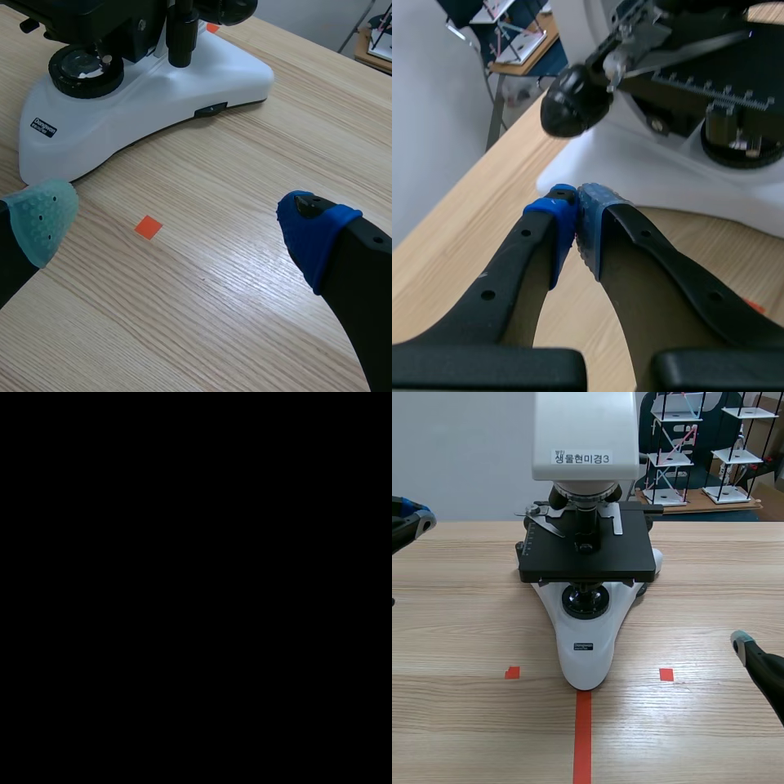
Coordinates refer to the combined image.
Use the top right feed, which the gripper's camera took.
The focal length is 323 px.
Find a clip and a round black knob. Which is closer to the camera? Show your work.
Clip: at (698, 49), depth ≈ 17.2 cm
Round black knob: at (575, 101), depth ≈ 26.4 cm
Compare the depths: 17.2 < 26.4
Closer to the camera: clip
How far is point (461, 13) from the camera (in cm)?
113.5
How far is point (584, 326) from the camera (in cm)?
31.1
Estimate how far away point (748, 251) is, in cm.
28.5
